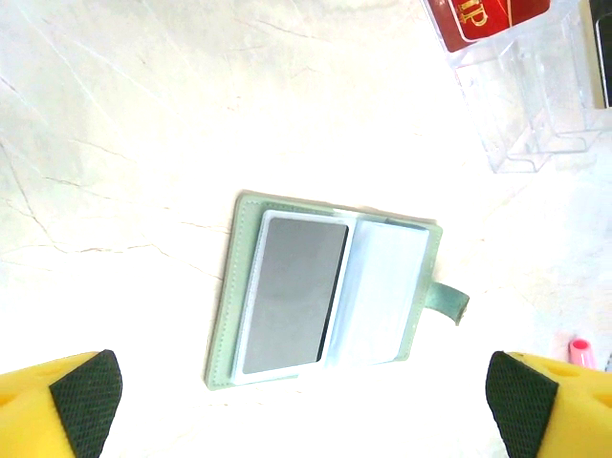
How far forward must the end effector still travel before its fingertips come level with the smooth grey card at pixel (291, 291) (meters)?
0.101 m
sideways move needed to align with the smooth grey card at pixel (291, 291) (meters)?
0.005 m to the left
